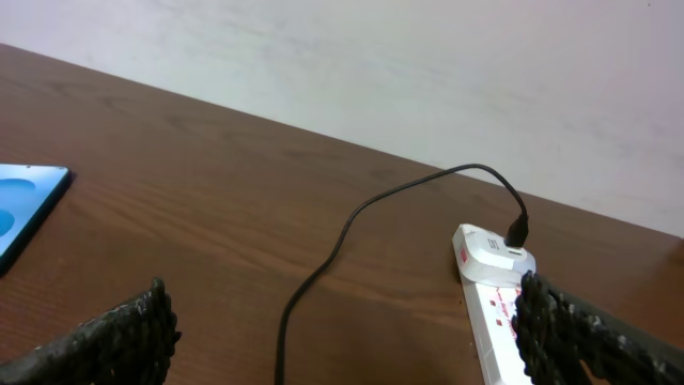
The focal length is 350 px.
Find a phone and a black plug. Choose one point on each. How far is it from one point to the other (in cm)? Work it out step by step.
Phone: pixel (34, 185), depth ≈ 33.0 cm
Black plug: pixel (516, 235), depth ≈ 33.7 cm
Offset in the image plane ≈ 46.9 cm
Depth offset = 33.7 − 33.0 = 0.7 cm
Straight-line distance = √(offset in the image plane² + depth offset²) = √(46.9² + 0.7²) = 46.9 cm
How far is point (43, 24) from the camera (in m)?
0.596
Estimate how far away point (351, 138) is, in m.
0.613
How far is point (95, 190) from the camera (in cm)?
36.0
